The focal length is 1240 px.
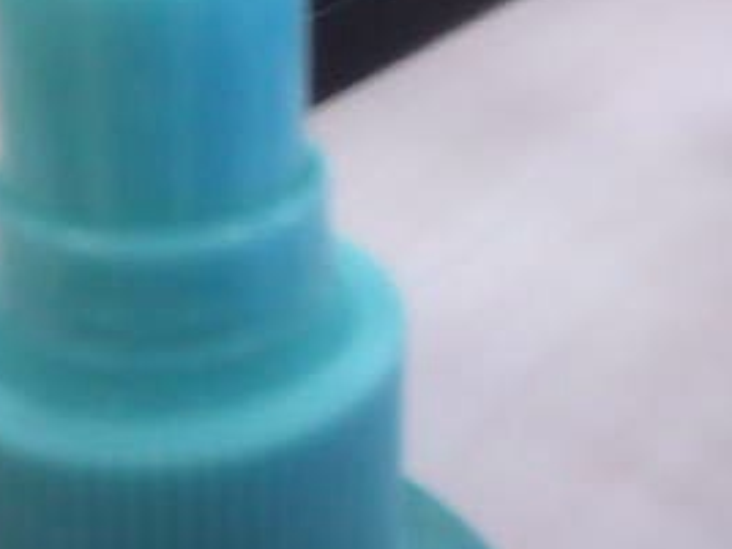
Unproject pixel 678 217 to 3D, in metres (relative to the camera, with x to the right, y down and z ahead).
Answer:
(0.076, -0.014, 0.302)

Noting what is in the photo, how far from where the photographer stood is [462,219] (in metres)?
0.295

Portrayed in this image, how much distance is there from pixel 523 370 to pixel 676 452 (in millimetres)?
33

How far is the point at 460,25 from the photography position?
37.8cm

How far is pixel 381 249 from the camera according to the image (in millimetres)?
283

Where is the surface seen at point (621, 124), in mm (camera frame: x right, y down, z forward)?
(69, -41, 336)

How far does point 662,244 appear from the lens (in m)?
0.293

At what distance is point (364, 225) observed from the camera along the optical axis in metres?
0.291

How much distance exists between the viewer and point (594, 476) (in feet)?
0.763

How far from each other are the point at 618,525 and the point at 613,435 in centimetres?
2.2

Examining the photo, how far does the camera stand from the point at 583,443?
0.239m

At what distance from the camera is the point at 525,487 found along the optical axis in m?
0.229

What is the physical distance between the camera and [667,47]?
375 mm

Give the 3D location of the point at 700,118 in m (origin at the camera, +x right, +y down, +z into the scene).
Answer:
(0.092, -0.043, 0.342)

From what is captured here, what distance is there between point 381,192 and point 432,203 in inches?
0.51
